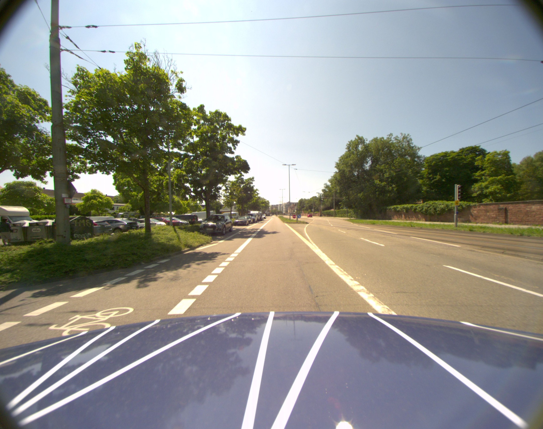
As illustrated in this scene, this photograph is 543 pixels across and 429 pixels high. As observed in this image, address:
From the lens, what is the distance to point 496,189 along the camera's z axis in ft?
158

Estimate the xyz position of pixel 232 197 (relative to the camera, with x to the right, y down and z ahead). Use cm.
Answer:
(-651, -315, 3104)

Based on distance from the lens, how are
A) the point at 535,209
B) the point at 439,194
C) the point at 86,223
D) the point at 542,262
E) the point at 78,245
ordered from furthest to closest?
1. the point at 439,194
2. the point at 535,209
3. the point at 86,223
4. the point at 78,245
5. the point at 542,262

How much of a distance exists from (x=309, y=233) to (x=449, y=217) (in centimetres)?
1909

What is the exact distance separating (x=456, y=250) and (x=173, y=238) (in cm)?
1326

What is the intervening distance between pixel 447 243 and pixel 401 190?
30633 mm

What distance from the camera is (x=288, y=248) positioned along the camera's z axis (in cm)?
892

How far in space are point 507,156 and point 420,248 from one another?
2843 inches

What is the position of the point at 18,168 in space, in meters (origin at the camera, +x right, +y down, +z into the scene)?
(-14.30, -2.71, 10.72)

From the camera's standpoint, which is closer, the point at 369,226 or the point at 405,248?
the point at 405,248

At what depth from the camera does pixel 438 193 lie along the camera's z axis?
2417 inches

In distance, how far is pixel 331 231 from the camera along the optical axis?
1582 cm

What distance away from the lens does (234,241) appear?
40.8ft

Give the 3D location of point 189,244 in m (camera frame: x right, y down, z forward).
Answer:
(-4.43, 1.47, 10.22)

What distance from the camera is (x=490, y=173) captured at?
5230 centimetres

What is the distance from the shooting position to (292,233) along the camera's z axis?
582 inches

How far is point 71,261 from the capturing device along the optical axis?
574cm

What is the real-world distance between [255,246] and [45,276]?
23.8ft

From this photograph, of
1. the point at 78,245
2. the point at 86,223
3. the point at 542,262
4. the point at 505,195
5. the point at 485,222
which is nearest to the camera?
the point at 542,262

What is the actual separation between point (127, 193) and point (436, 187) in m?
87.8

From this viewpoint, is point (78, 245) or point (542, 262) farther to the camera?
point (78, 245)

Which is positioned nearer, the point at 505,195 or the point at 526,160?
the point at 505,195

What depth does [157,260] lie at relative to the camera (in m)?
7.40
